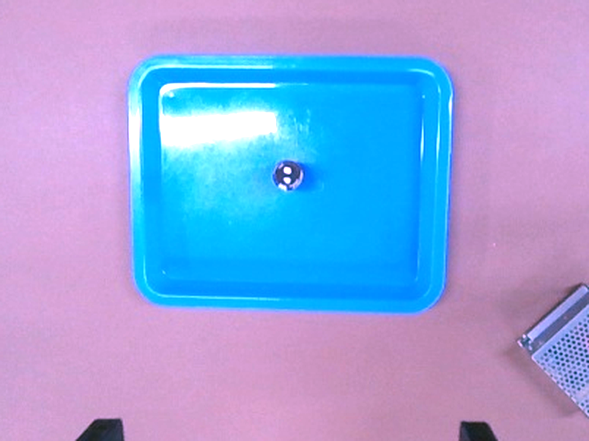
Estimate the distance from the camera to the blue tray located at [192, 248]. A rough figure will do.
25 in.
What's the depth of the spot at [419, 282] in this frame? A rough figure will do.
24 in.
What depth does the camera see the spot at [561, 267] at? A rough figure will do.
24 in.
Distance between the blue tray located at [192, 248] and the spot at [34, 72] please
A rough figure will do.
10 in.
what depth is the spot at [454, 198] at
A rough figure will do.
24 in.
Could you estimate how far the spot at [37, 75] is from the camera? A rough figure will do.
25 in.
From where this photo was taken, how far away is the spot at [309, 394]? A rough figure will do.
26 in.
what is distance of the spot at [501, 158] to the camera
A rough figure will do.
24 in.
